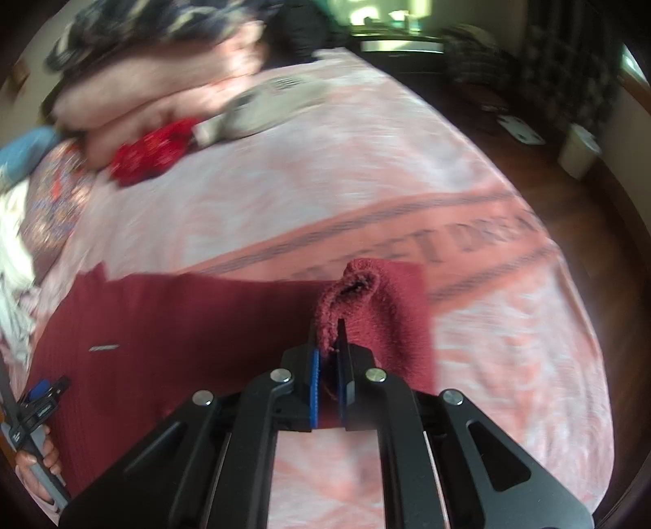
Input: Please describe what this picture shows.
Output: The picture shows a black gripper at a dark red cloth on a bed with a pink and white bedspread, with pillows and folded fabrics piled at the upper left and a wooden floor to the right.
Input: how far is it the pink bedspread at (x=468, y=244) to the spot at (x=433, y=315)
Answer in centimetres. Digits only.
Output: 9.1
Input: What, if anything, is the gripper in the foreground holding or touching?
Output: A dark red cloth
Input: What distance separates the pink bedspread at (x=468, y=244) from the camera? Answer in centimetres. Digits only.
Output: 23.4
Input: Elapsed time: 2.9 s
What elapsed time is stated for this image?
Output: The stated elapsed time is 2.9 s.
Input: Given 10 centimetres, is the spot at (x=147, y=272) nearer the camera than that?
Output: No
